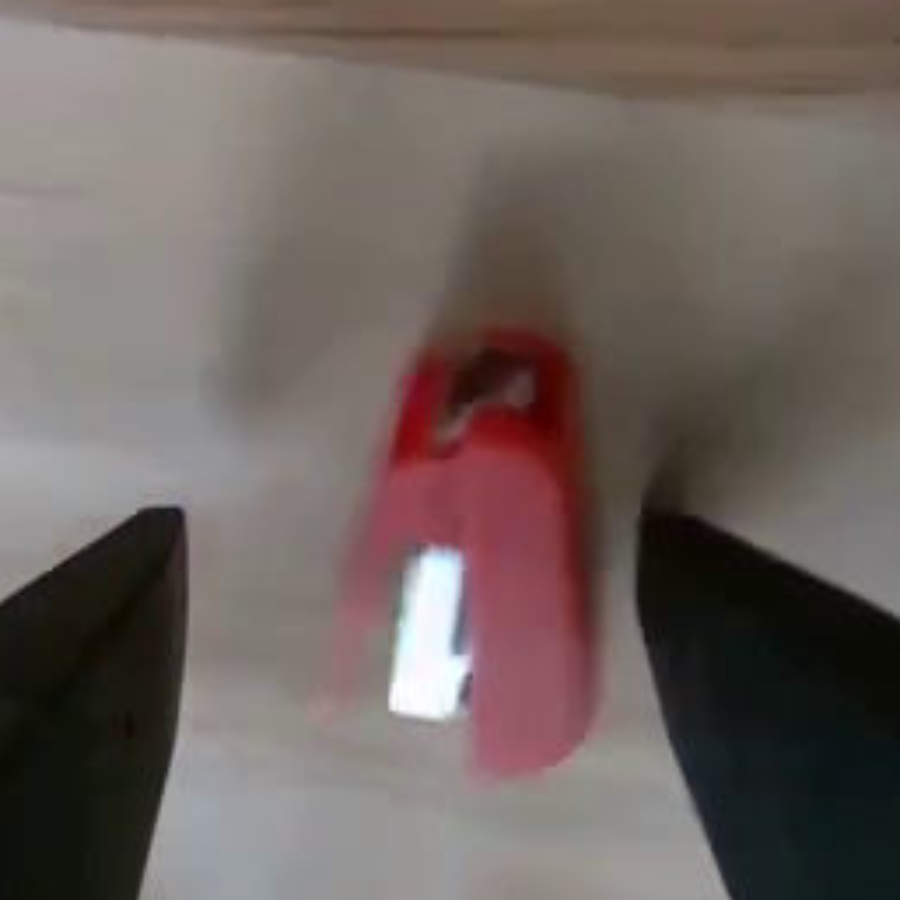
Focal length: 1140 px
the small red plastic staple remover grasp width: 2.0 cm
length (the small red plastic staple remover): 3.5 cm
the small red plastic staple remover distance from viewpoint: 9.4 cm
